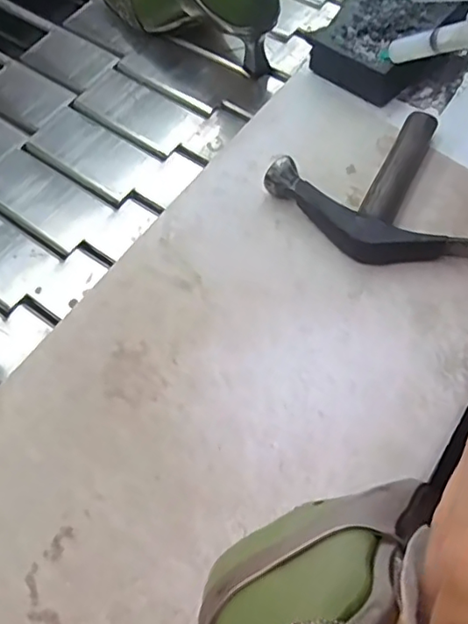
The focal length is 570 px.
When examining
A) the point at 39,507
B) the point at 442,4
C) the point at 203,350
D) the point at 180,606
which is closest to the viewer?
the point at 180,606

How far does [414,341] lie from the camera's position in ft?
1.20

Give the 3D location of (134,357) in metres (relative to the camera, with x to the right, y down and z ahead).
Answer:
(-0.064, 0.029, 0.378)

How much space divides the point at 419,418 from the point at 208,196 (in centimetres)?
21.9

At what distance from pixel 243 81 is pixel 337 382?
353mm

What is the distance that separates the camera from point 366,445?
338 millimetres

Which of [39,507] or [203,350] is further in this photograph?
[203,350]

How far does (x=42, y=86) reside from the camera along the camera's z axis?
0.59m

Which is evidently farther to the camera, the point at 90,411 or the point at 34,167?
the point at 34,167

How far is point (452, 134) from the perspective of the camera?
0.44 m

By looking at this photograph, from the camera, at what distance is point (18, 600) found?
31.8 cm

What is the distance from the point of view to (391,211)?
1.276ft

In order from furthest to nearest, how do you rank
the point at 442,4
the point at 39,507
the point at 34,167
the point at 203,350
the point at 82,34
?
the point at 82,34 → the point at 34,167 → the point at 442,4 → the point at 203,350 → the point at 39,507

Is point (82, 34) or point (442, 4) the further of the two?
point (82, 34)

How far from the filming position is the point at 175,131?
21.32 inches

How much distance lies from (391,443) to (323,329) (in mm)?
84

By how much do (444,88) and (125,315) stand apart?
315mm

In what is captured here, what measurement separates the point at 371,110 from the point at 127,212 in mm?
223

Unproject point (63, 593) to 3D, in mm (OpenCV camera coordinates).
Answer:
(-91, 151, 319)

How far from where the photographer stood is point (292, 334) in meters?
0.38

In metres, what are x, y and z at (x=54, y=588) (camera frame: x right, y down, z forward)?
(-0.096, 0.149, 0.320)

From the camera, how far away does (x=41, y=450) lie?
1.174 feet

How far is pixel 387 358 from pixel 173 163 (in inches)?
10.97
